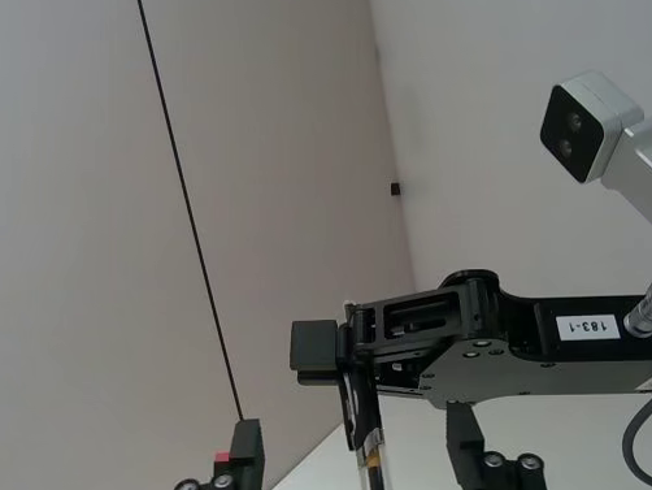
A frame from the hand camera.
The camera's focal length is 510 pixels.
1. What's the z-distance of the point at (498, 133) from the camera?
684 mm
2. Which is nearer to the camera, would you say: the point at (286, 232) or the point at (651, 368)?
the point at (651, 368)
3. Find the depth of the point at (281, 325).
553 mm
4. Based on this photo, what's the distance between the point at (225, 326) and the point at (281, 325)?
82 mm
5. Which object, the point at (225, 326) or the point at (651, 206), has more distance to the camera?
the point at (225, 326)
